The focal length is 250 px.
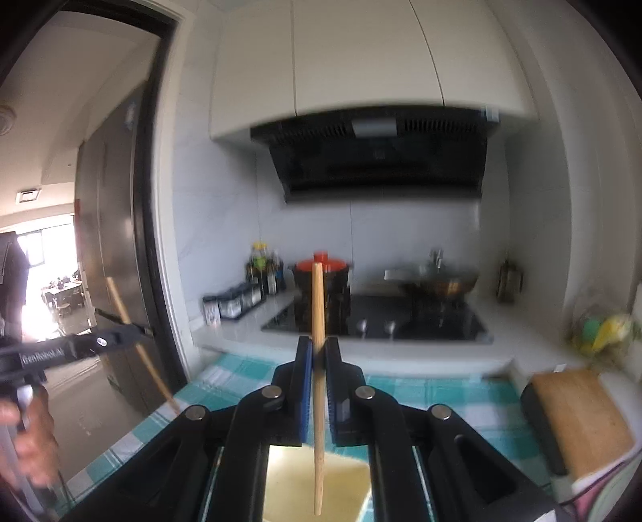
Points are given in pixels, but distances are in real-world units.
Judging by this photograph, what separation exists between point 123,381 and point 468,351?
1796 mm

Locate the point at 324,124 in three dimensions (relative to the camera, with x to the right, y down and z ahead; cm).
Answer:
(2.7, -50.9, 70.6)

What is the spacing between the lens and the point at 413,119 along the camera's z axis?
62.8cm

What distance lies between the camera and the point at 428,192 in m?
0.896

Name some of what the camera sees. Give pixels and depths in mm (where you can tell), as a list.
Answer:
- wok [437, 281]: 680 mm
- teal checked cloth [417, 390]: 522 mm
- red-lidded pot [336, 280]: 877 mm
- dark range hood [377, 157]: 852 mm
- wooden cutting board [578, 418]
- cream holder [345, 494]

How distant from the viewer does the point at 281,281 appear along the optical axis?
3.983 feet

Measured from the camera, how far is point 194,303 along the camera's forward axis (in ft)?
2.669

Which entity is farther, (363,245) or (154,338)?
(363,245)

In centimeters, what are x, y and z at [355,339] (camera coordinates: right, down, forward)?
(11.6, 18.2, 70.9)

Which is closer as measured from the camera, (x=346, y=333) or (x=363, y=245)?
(x=346, y=333)

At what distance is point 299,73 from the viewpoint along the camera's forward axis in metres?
0.657

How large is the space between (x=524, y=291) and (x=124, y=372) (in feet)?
6.806

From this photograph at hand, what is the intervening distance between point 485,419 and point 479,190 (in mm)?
858

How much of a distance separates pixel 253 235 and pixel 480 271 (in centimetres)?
111.3

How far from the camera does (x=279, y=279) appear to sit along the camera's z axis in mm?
1199

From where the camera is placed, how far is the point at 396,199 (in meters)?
1.026

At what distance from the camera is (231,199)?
1008 mm

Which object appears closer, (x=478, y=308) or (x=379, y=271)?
(x=478, y=308)
